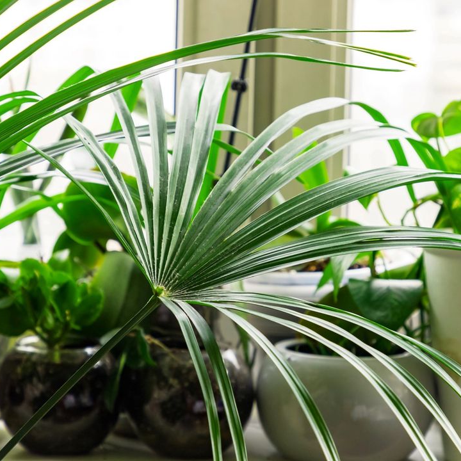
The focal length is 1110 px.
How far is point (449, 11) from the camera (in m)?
1.295
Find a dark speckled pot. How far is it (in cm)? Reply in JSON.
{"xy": [182, 402], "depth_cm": 103.2}
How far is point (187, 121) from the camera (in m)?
0.784
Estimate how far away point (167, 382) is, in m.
1.040
